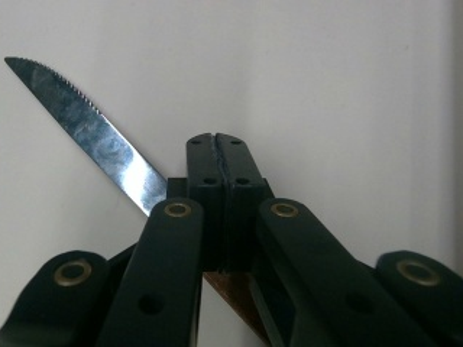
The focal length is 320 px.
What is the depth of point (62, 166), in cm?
12.3
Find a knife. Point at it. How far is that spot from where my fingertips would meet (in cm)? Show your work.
Where the fingertips would meet: pixel (220, 179), depth ≈ 11.2 cm
Knife: pixel (91, 136), depth ≈ 12.3 cm
Forward = object depth − fingertip depth = 12.3 − 11.2 = 1.1 cm
Right of the fingertips ≈ -4.9 cm
Down from the fingertips ≈ -1.7 cm
Total distance = √(forward² + right² + down²) = √(1.1² + (-4.9)² + (-1.7)²) = 5.3 cm
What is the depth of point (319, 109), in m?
0.110
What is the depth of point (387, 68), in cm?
10.8
